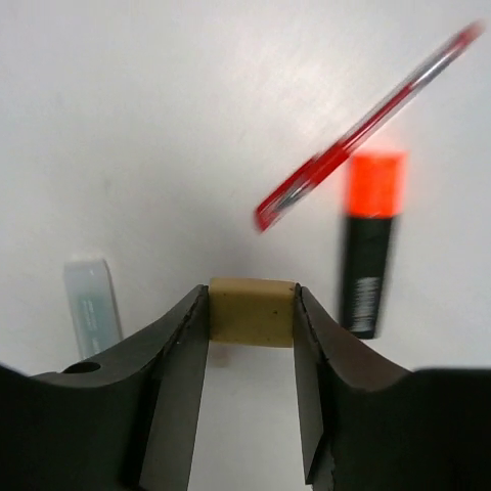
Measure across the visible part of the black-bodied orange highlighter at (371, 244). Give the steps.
Real span ~ 2.5 cm
Edge pixels: (344, 242), (389, 246)
Span in pixels = sqrt((389 - 344)**2 + (246 - 242)**2) = 45 px
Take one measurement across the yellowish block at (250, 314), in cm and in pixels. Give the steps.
Real span ~ 2.4 cm
Edge pixels: (249, 344), (252, 280)
Span in pixels = sqrt((252 - 249)**2 + (344 - 280)**2) = 64 px
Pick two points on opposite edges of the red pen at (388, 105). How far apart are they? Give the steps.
Real span ~ 16.1 cm
Edge pixels: (256, 222), (481, 23)
Span in pixels = sqrt((481 - 256)**2 + (222 - 23)**2) = 300 px
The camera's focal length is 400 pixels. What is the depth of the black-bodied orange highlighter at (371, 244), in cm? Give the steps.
Depth = focal length * real span / span in pixels = 400 * 2.5 / 45 = 22.2 cm
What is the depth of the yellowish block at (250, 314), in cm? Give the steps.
Depth = focal length * real span / span in pixels = 400 * 2.4 / 64 = 15.0 cm
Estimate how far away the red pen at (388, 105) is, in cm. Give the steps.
Depth = focal length * real span / span in pixels = 400 * 16.1 / 300 = 21.5 cm
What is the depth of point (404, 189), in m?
0.229
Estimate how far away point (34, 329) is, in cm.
24.1
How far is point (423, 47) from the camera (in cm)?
21.3
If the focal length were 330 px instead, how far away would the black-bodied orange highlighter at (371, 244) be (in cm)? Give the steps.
Depth = focal length * real span / span in pixels = 330 * 2.5 / 45 = 18.3 cm
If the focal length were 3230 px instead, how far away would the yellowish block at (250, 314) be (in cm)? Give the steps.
Depth = focal length * real span / span in pixels = 3230 * 2.4 / 64 = 121.1 cm
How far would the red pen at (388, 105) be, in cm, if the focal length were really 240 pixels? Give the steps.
Depth = focal length * real span / span in pixels = 240 * 16.1 / 300 = 12.9 cm
